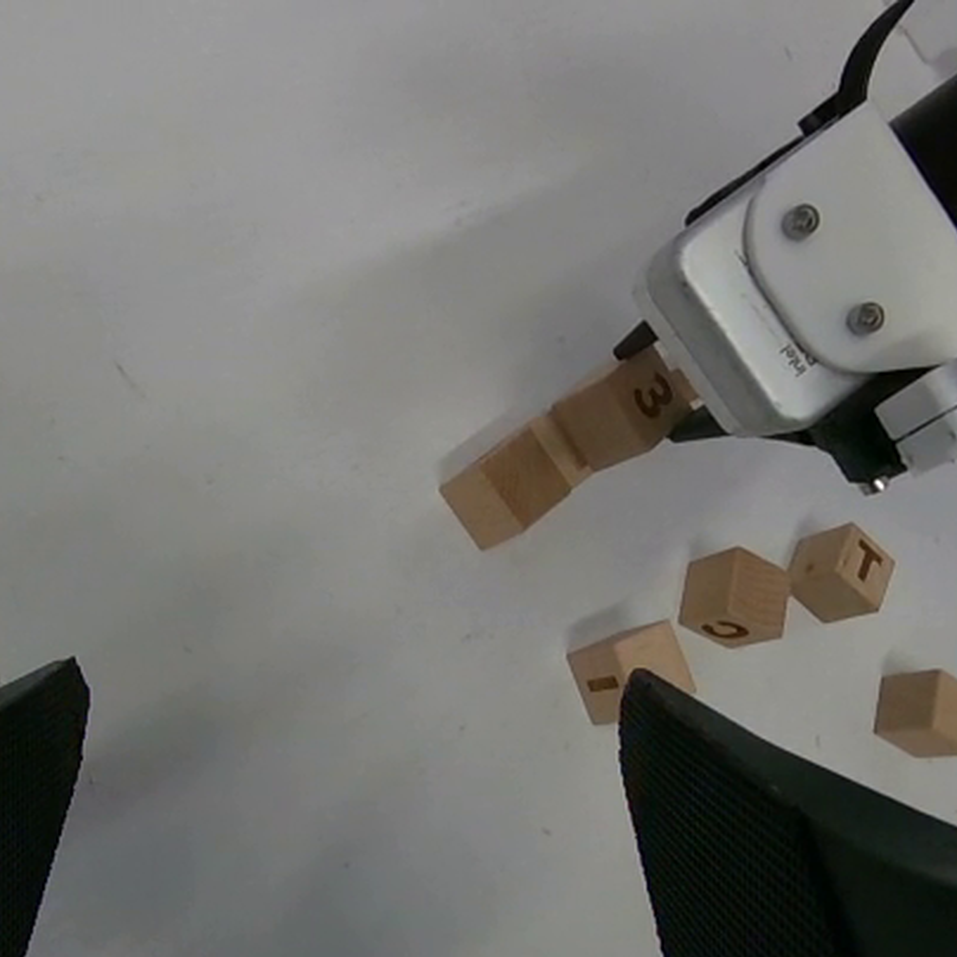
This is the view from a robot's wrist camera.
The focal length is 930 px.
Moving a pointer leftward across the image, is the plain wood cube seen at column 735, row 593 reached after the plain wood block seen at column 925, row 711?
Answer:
yes
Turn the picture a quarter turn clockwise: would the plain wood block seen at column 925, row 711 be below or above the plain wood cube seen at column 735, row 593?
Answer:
below
